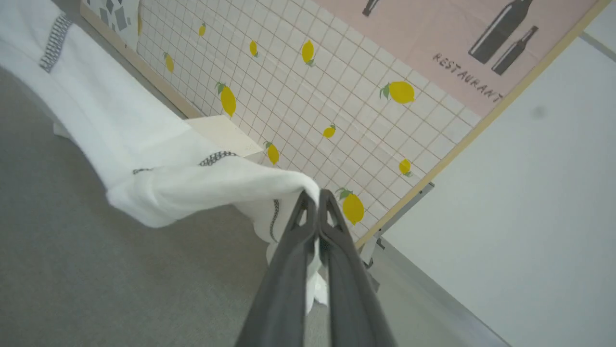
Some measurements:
How much farther than the surface at (561, 49) is the surface at (301, 128) from the camera?
=> 13.0 inches
camera to the surface at (522, 268) distance pls
=> 28.0 inches
How far is the surface at (301, 128) located from the surface at (44, 292)?
=> 26.3 inches
Now find how far the surface at (523, 61) is from the surface at (561, 49).
=> 2.5 inches
which one is more distant the surface at (44, 292) or the surface at (566, 167)
=> the surface at (566, 167)
checking depth order, the surface at (523, 61) or the surface at (210, 305) nearer the camera?
=> the surface at (210, 305)
Q: distance between the surface at (210, 305) and the surface at (522, 268)?
=> 36.1 inches
